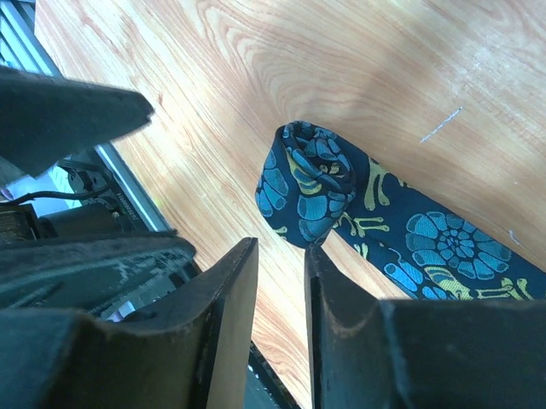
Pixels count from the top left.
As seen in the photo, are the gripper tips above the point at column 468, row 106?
No
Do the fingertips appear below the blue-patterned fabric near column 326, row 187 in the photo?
Yes
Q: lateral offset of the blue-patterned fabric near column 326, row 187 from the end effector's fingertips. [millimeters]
Right by 20 mm
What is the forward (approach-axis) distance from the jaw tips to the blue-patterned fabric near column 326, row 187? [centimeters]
3 cm
